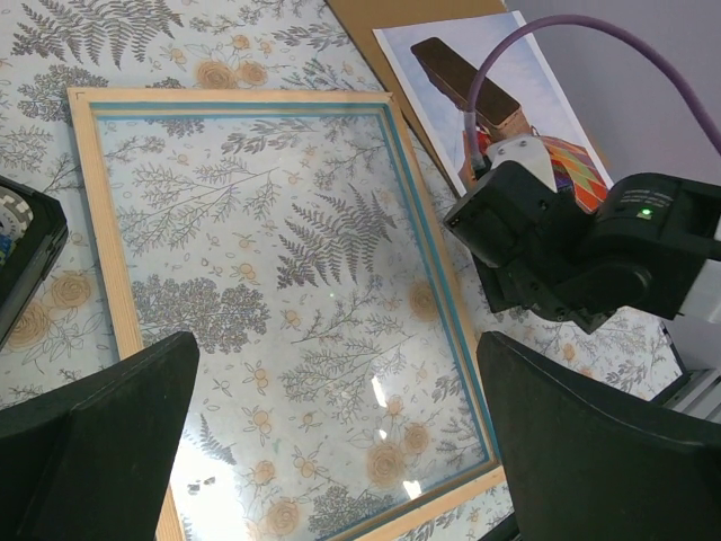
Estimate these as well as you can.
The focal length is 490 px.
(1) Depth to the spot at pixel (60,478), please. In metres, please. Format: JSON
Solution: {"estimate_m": 0.08}
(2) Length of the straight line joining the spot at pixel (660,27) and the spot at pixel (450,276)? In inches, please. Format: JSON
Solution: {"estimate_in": 19}
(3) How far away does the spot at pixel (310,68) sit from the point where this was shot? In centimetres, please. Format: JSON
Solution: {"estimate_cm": 54}
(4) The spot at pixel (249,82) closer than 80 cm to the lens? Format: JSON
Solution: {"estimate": true}
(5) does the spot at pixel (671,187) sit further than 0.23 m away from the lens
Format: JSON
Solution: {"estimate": true}
